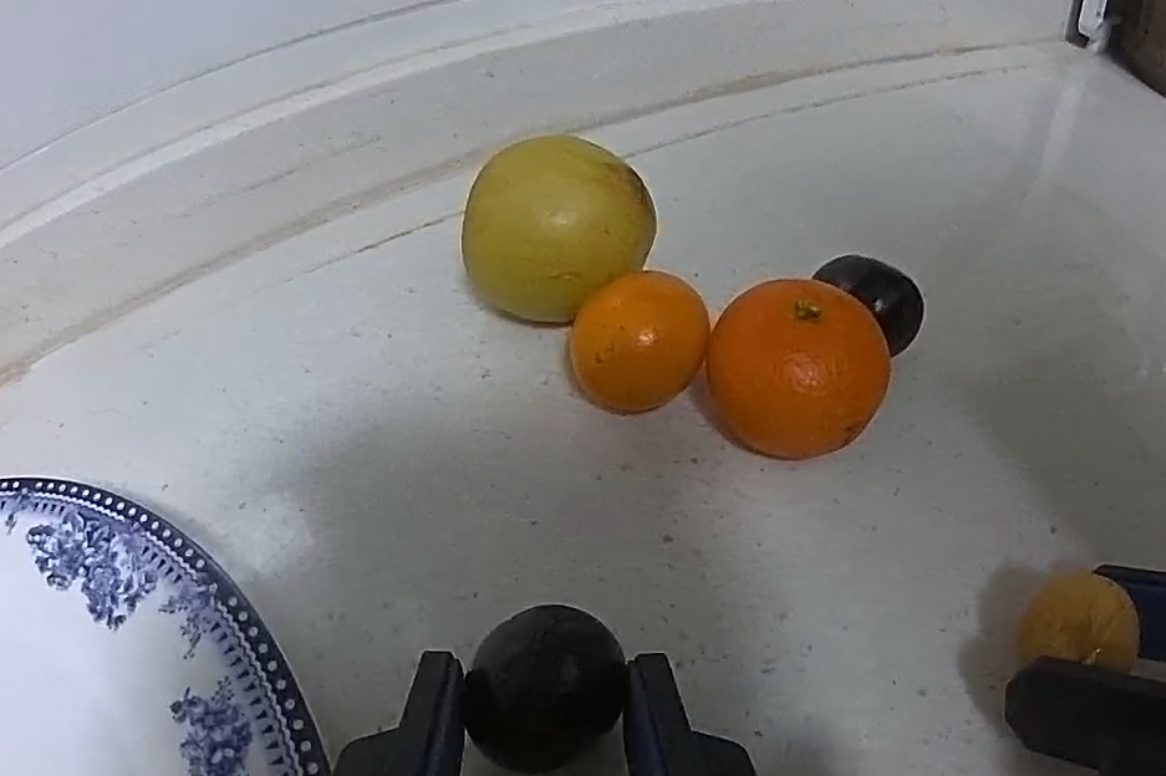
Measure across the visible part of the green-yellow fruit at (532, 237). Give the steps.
Physical span ≈ 4.8 cm
Edges: (473, 283), (627, 165)
Span in the image = sqrt((627 - 473)^2 + (283 - 165)^2) = 194 px
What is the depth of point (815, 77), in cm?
31.3
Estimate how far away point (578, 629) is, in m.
0.117
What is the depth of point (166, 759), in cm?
12.1
